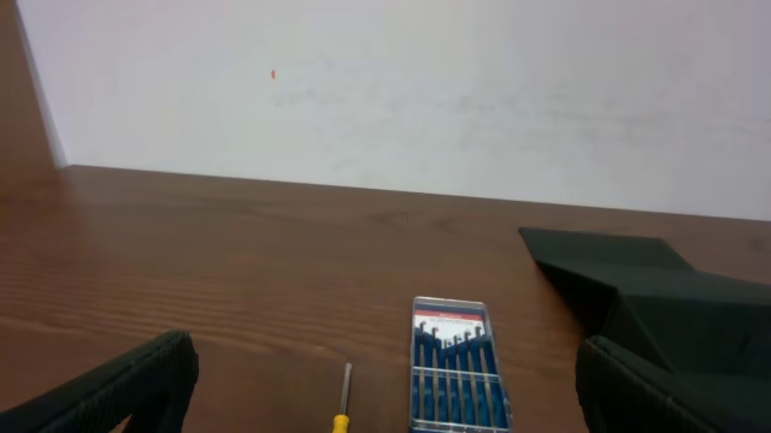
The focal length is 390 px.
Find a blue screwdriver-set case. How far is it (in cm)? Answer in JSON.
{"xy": [459, 397], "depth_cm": 28.0}
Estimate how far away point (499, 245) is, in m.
0.499
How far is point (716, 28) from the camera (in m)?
0.491
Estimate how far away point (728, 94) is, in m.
0.524
